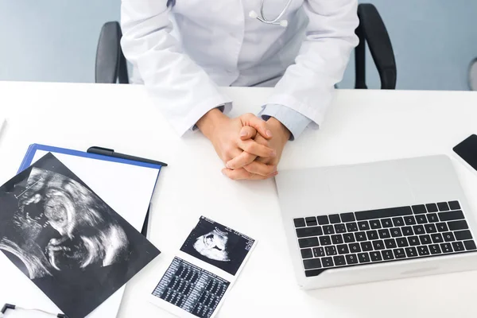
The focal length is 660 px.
(1) How far away does the keyboard key @ 383,213 sit from the point where this was shot in mm?
Solution: I'd estimate 1088 mm.
(2) how far the keyboard key @ 383,213 from the blue clipboard @ 92,157
[mm]
Solution: Estimated: 496 mm.
(3) the camera and the spot at 61,142 less than 800 mm apart? Write 1 for yes and 0 for no.
Solution: 0
(4) Tell me how far into the scene the shirt cuff @ 286,118 sits, measured from the camera. [mm]
Solution: It's 1163 mm away.
(5) ok so the spot at 344,4 and the small ultrasound photo @ 218,245, which one is further away from the camera in this shot
Solution: The spot at 344,4 lies farther out.
(6) Depth estimate for the black pen on clipboard @ 122,155, please. [mm]
Solution: 1128 mm, roughly.
(7) Need depth of the blue clipboard @ 92,157 from the camera. [mm]
Solution: That's 1126 mm.
(8) The small ultrasound photo @ 218,245 to the black pen on clipboard @ 122,155, how far in mm?
Solution: Estimated: 229 mm.
